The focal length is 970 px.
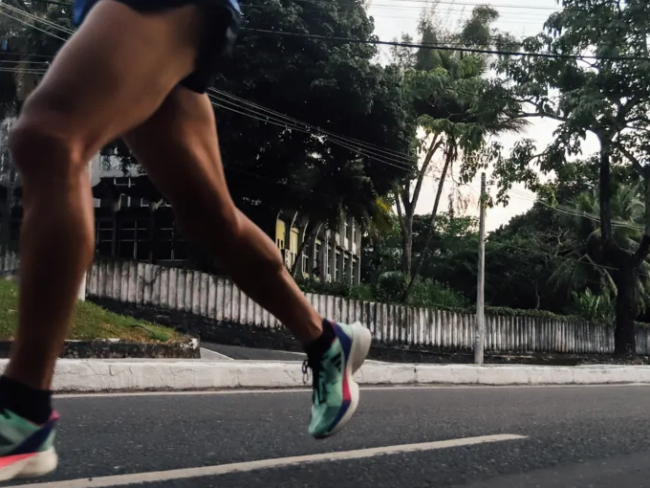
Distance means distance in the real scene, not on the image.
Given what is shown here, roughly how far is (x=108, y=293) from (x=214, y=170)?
17072 mm

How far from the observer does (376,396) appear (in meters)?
6.14

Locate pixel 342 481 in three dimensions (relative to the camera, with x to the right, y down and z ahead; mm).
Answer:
(47, 615, 2544)

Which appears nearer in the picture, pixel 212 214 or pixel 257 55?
pixel 212 214

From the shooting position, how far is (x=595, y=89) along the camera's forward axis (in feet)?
63.8

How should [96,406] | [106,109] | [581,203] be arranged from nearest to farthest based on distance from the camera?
1. [106,109]
2. [96,406]
3. [581,203]

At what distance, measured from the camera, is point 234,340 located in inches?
794

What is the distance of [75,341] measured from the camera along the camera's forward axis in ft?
38.0

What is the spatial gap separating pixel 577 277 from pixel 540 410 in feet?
128

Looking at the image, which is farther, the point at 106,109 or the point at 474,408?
the point at 474,408

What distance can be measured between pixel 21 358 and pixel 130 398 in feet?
11.2

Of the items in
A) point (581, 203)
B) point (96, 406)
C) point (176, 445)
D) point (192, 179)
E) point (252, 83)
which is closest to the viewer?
point (192, 179)

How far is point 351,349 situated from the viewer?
2.92 meters

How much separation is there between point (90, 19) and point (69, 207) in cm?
40

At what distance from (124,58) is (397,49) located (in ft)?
106

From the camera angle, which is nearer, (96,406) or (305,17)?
(96,406)

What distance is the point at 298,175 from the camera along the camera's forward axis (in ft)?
81.2

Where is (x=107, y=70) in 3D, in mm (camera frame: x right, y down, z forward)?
(-445, -356, 2000)

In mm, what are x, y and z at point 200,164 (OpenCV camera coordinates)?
(-312, -200, 2445)

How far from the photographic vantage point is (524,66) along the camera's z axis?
20.7 metres

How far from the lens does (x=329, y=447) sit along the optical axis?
10.6 feet

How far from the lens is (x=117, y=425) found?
12.3 feet

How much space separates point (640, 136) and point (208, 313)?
9.75m
